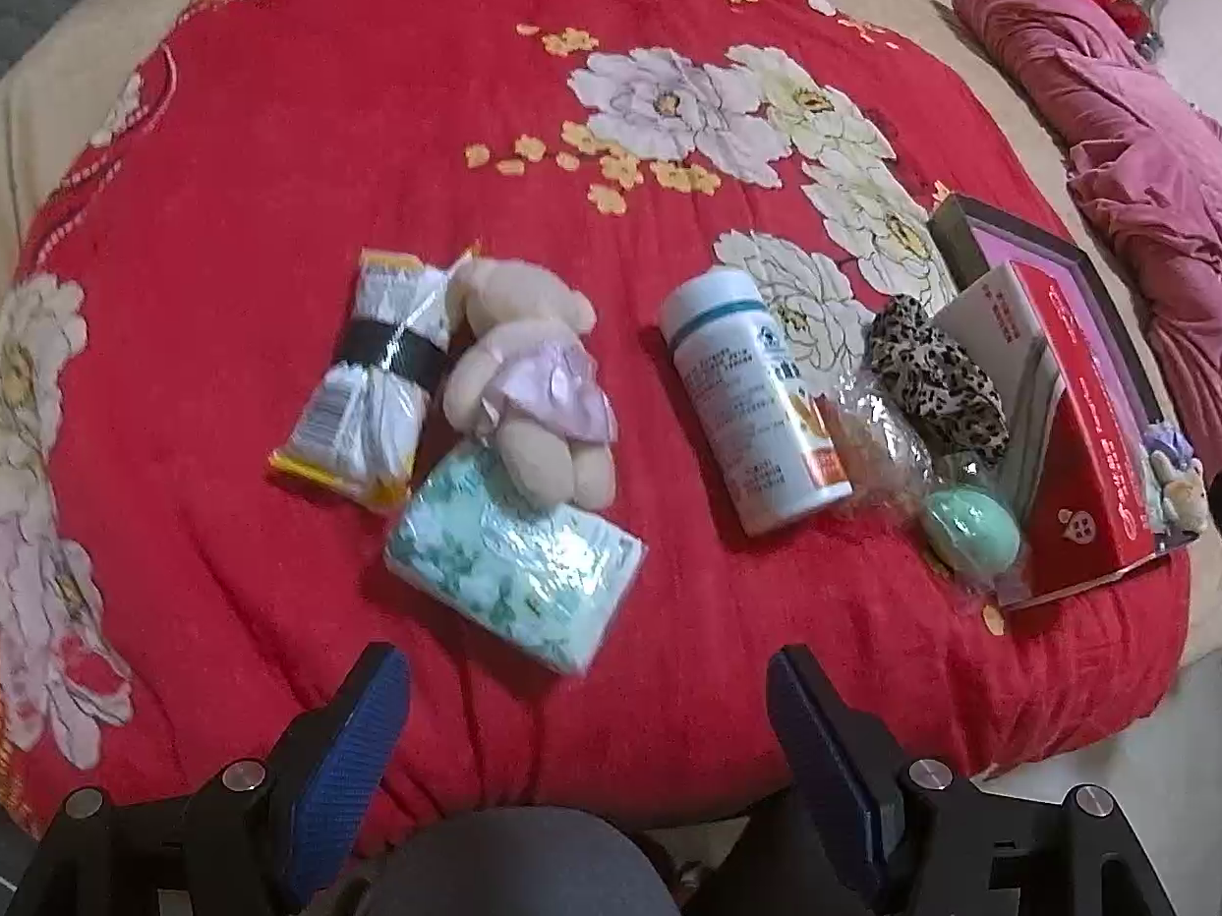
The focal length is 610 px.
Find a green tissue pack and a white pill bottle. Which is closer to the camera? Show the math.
Green tissue pack: pixel (511, 557), depth ≈ 19.3 cm
White pill bottle: pixel (753, 400), depth ≈ 23.3 cm
Compare the depths: 19.3 < 23.3
Closer to the camera: green tissue pack
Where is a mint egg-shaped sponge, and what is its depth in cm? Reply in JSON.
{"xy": [971, 528], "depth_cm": 24.7}
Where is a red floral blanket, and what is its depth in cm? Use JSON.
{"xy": [370, 113], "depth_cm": 28.7}
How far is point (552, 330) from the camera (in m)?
0.22
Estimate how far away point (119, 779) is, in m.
0.15
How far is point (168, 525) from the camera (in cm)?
18.1
